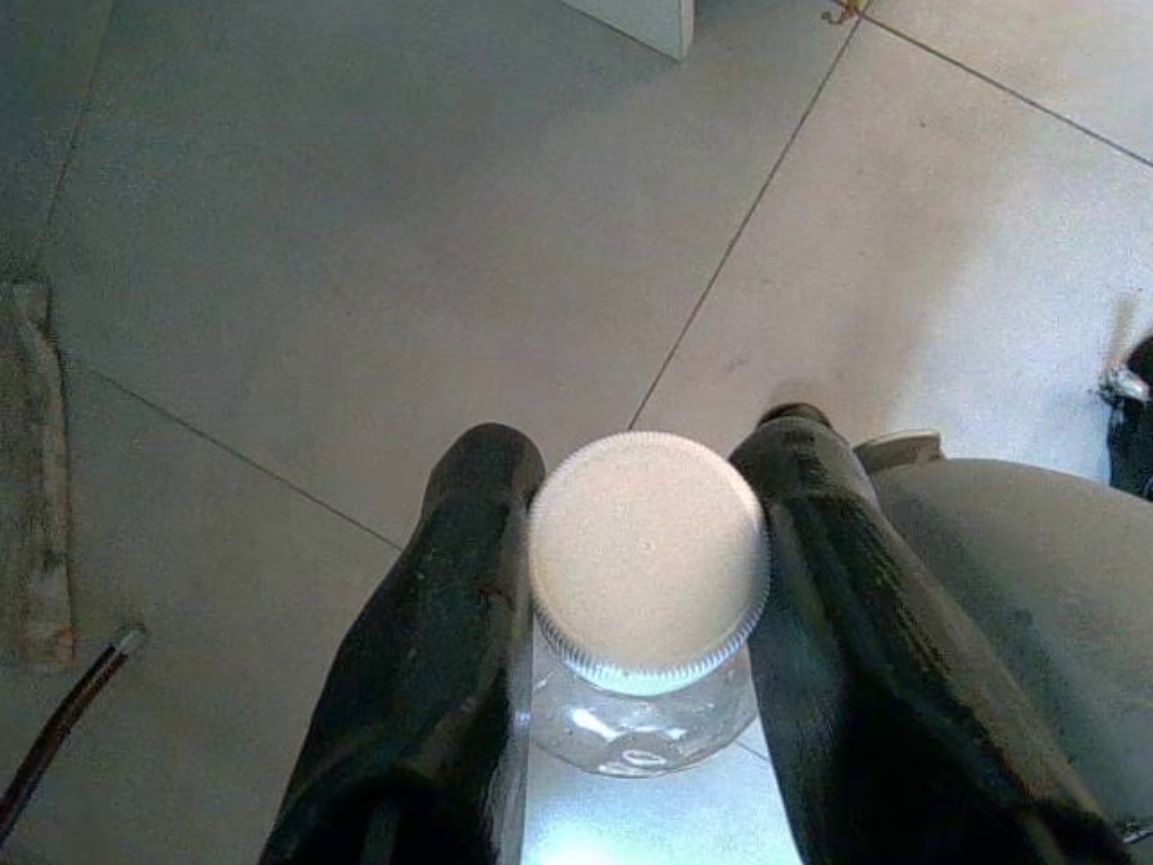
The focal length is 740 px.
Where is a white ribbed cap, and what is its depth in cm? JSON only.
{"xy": [645, 527], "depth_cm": 8.2}
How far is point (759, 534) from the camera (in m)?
0.081
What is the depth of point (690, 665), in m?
0.078
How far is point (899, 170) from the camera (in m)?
0.562
